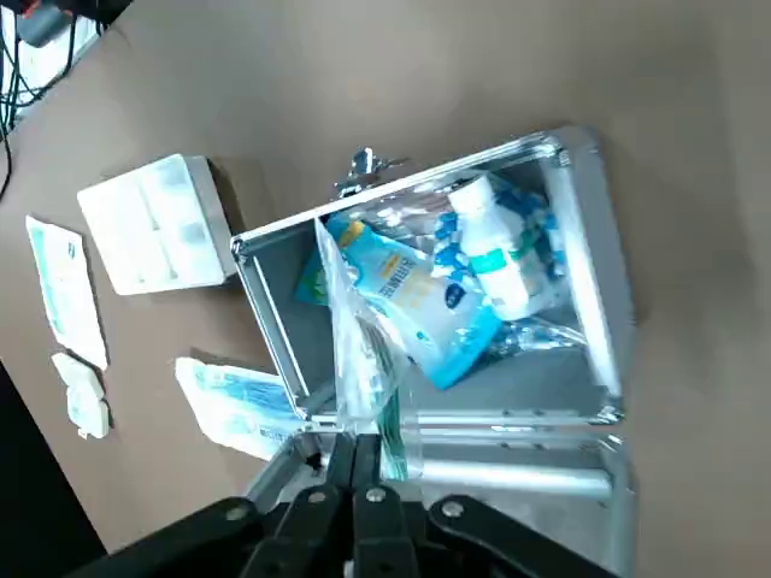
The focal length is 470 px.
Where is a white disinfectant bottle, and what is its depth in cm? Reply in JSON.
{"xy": [496, 241], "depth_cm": 30.3}
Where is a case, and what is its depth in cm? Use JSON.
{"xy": [501, 432], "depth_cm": 28.6}
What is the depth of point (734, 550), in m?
0.364
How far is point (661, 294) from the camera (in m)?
0.326
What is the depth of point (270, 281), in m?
0.375
